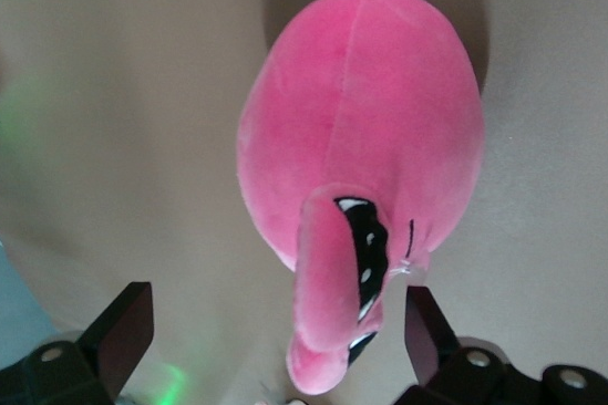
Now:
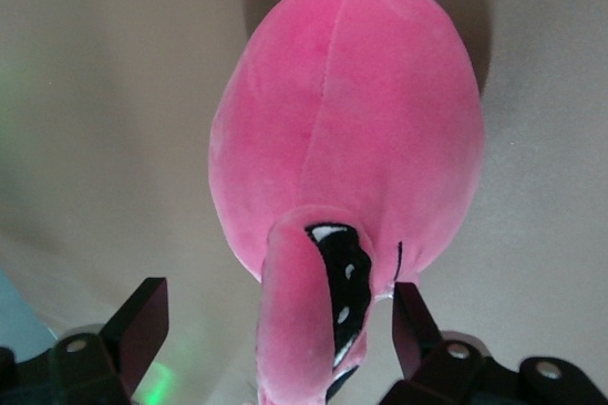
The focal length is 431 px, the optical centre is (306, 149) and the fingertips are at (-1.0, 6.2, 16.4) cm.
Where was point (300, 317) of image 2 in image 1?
[332, 270]
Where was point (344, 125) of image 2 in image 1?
[362, 116]
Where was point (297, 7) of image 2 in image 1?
[316, 15]
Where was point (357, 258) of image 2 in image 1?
[376, 228]
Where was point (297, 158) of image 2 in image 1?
[321, 146]
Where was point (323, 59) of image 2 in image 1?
[342, 60]
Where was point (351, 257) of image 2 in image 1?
[372, 227]
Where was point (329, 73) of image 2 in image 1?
[347, 72]
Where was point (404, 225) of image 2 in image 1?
[415, 204]
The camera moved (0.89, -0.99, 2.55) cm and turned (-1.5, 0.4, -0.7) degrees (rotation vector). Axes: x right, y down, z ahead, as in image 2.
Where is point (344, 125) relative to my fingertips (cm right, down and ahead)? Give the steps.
Match in image 1: (362, 116)
Lens distortion: small
With the camera's turn undone = (362, 116) rotated by (1.5, -0.4, 0.7) degrees = (360, 105)
Shift in y = 105 - 125 = -20 px
Pixels from centre = 105 - 149 = -44 px
Depth = (focal length * move down - pixels from centre * move ahead) / shift = (431 * (-0.99) - (-44) * 2.55) / (-20) = (-426.69 - (-112.2)) / (-20) = -314.49 / (-20) = 15.7 cm
Right of the camera = (x - centre x) * depth / focal length = (344 - 306) * 15.7 / 431 = 1.4 cm
Down from the camera = (y - centre y) * depth / focal length = (125 - 149) * 15.7 / 431 = -0.9 cm
Offset = (right, down, depth) - fingertips = (1.4, -0.9, 15.7) - (-1.0, 6.2, 16.4) = (2.4, -7.1, -0.7) cm
If I closed now, would that point be between the fingertips? no
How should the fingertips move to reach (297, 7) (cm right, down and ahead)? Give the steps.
Match in image 1: (316, 15)
Lens distortion: small
With the camera's turn undone = (316, 15) rotated by (1.5, -0.4, 0.7) degrees = (315, 3)
Shift in x = 315 - 297 = 18 px
Pixels from centre = 315 - 306 = 9 px
Depth = (focal length * move right - pixels from centre * move ahead) / shift = (431 * 0.89 - 9 * 2.55) / 18 = (383.59 - 22.95) / 18 = 360.64 / 18 = 20.0 cm
Right of the camera = (x - centre x) * depth / focal length = (297 - 306) * 20.0 / 431 = -0.4 cm
Down from the camera = (y - centre y) * depth / focal length = (7 - 149) * 20.0 / 431 = -6.6 cm
Offset = (right, down, depth) - fingertips = (-0.4, -6.6, 20.0) - (-1.0, 6.2, 16.4) = (0.6, -12.8, 3.6) cm
If I closed now, would that point be between the fingertips? no
